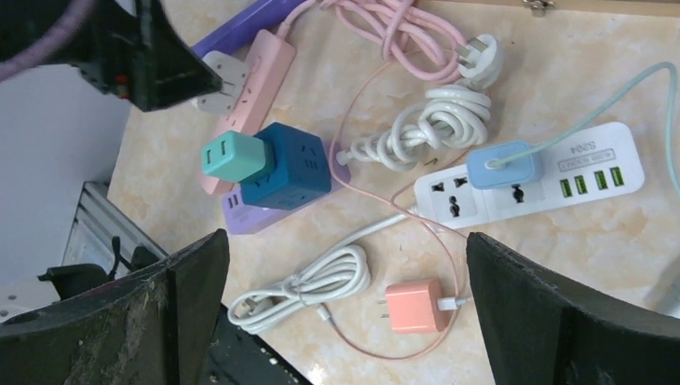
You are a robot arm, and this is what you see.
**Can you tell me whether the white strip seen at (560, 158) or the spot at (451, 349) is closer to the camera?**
The white strip seen at (560, 158), by the look of it.

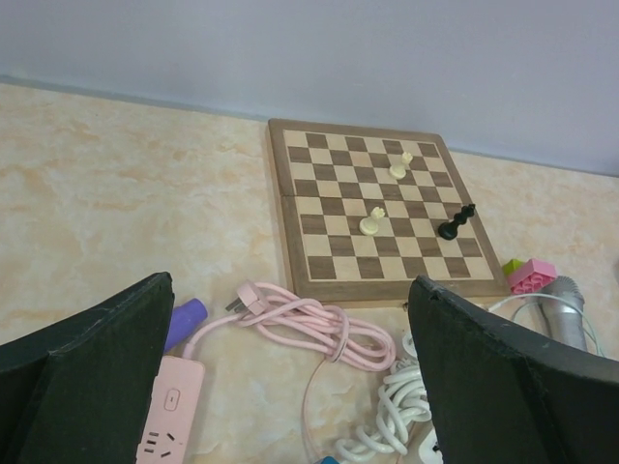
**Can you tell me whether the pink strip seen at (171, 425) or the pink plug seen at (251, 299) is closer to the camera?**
The pink strip, by the look of it.

